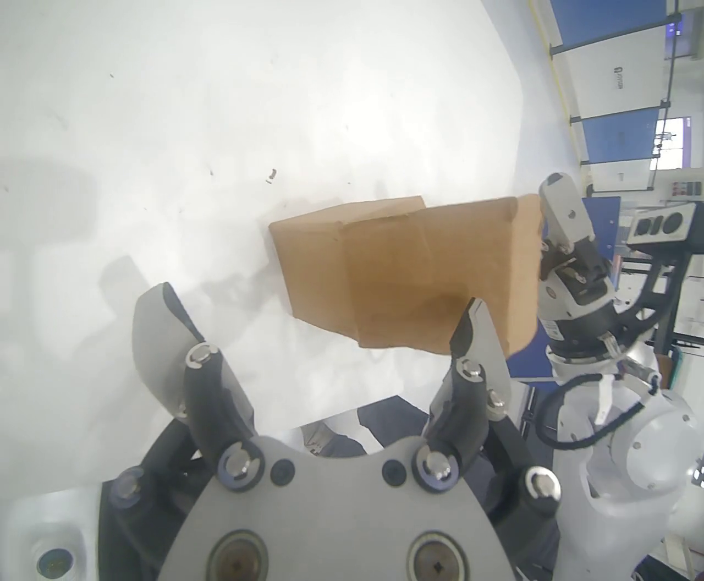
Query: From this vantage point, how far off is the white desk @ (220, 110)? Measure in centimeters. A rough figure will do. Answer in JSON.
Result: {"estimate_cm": 17}
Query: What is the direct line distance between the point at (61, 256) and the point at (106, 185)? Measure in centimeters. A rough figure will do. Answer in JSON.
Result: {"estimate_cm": 4}
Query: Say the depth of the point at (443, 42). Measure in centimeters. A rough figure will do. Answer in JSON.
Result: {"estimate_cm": 31}
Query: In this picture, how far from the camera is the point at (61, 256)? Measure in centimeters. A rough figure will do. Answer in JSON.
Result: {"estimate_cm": 12}
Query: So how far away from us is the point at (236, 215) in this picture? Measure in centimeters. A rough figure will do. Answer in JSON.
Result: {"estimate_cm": 18}
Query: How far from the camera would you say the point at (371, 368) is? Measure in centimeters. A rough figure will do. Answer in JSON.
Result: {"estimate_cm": 30}
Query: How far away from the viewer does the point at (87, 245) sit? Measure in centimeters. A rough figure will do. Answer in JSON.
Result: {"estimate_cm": 13}
